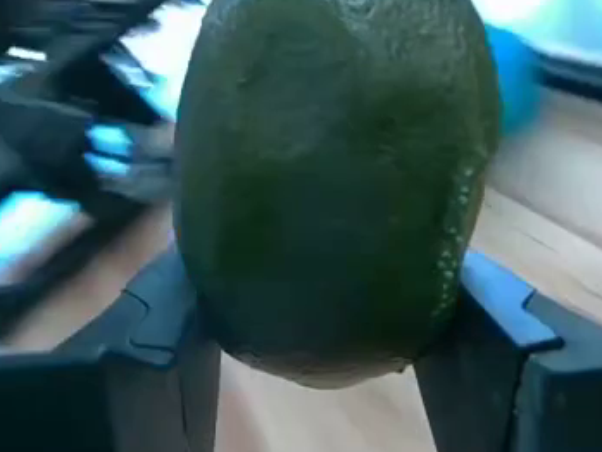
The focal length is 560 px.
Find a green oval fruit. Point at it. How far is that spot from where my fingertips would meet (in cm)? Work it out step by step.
Where the fingertips would meet: pixel (328, 246), depth ~ 10.9 cm
Green oval fruit: pixel (338, 116), depth ~ 7.0 cm
Forward = object depth - fingertip depth = 7.0 - 10.9 = -3.9 cm
Right of the fingertips ~ -0.2 cm
Down from the fingertips ~ -2.3 cm
Distance = sqrt(forward**2 + right**2 + down**2) = sqrt((-3.9)**2 + (-0.2)**2 + (-2.3)**2) = 4.5 cm
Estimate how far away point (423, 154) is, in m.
0.07
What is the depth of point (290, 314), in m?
0.07
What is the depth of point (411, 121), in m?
0.07
